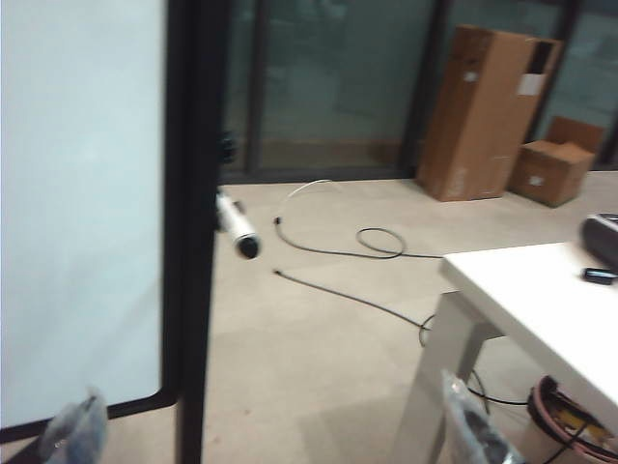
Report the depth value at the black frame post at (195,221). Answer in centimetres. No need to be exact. 30
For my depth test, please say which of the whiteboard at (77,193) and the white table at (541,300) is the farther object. white table
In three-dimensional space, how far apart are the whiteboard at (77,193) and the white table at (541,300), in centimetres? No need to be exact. 44
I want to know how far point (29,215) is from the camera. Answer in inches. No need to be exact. 11
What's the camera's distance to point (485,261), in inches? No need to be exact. 20
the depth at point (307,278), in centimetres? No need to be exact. 176
